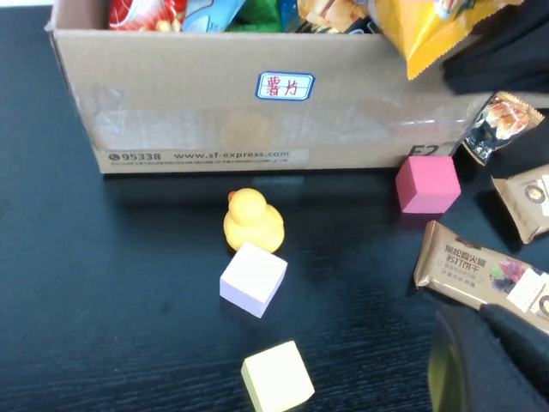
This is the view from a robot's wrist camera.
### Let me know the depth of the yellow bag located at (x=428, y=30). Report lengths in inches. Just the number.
11.5

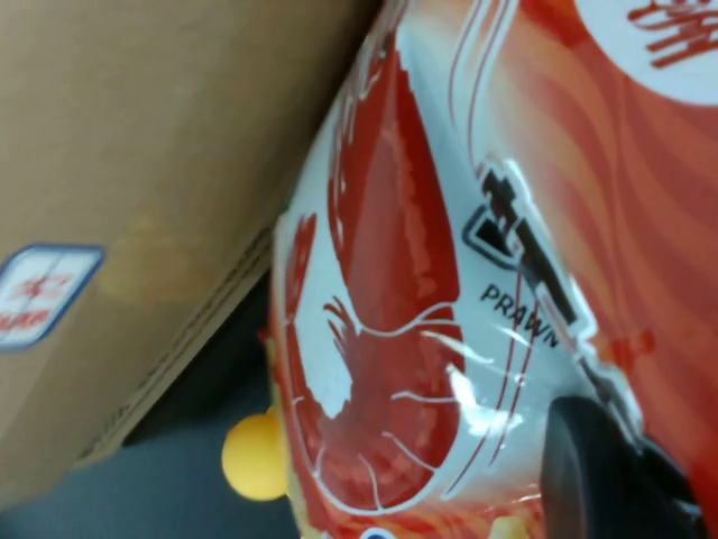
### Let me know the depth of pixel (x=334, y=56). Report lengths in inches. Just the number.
6.5

